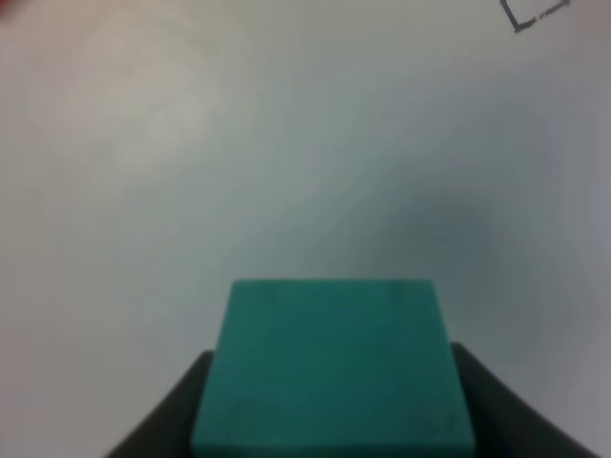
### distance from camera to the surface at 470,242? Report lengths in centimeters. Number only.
30.0

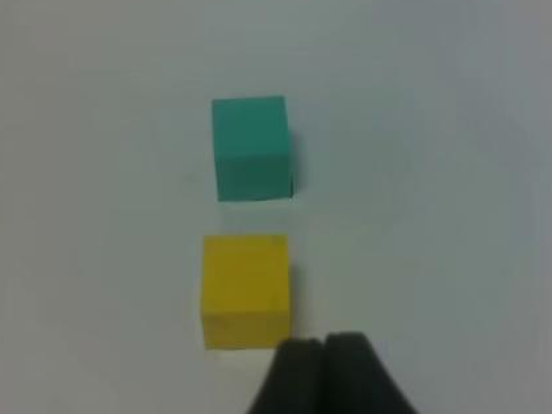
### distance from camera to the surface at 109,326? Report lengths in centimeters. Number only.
39.7

